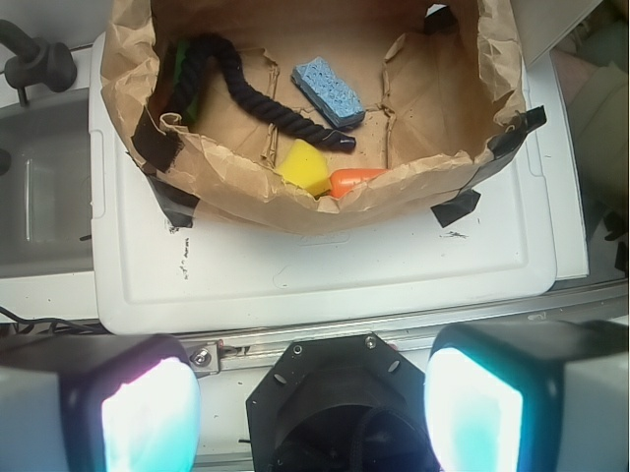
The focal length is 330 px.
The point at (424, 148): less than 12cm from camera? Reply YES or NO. NO.
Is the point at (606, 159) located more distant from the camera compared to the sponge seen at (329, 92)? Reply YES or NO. YES.
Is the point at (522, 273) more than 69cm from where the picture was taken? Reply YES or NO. NO.
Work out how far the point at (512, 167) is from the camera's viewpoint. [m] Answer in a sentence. Relative to the camera, the point at (512, 167) sits at a depth of 0.286m.
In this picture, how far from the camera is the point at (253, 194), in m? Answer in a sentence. The depth of the point at (253, 194) is 0.168m.
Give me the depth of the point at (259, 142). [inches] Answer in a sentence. The z-distance from the camera to the point at (259, 142) is 11.6in.
